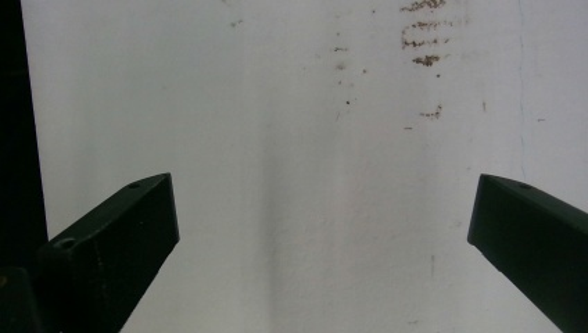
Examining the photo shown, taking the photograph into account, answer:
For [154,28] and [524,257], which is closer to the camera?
[524,257]

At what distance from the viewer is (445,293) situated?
0.20 meters

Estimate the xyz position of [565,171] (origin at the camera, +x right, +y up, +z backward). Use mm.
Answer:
(178, -3, -196)

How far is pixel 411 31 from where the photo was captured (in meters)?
0.18

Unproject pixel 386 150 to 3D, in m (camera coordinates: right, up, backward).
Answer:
(0.058, 0.010, -0.189)

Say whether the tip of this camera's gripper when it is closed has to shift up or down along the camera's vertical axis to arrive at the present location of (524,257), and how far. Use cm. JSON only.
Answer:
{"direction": "down", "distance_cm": 1.7}

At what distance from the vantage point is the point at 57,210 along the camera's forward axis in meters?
0.18

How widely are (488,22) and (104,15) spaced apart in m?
0.23

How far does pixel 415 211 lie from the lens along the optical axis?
19.2 cm

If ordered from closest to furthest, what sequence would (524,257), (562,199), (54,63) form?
(524,257)
(54,63)
(562,199)

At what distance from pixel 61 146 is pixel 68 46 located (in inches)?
2.32

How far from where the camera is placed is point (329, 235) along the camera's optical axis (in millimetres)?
190

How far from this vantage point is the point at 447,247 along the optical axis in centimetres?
19.5

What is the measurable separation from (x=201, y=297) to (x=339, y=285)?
0.09 m

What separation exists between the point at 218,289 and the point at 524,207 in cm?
16.9

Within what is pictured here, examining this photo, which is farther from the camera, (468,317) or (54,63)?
(468,317)

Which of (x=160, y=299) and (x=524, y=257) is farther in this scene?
(x=160, y=299)

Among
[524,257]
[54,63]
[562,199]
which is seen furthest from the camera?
[562,199]

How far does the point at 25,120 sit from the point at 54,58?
0.04 m

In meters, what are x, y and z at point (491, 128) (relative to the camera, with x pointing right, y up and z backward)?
(0.127, 0.024, -0.192)

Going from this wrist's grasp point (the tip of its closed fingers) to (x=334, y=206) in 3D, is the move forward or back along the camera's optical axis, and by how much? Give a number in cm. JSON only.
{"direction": "forward", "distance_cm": 7.7}

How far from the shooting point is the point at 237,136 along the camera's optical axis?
184mm

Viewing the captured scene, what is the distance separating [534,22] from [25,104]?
31.5 cm

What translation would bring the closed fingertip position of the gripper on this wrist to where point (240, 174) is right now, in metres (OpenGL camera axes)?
(-0.041, 0.002, -0.073)

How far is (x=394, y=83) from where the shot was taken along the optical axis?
187 millimetres

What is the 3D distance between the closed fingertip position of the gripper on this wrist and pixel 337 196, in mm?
80

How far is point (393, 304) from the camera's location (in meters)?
0.20
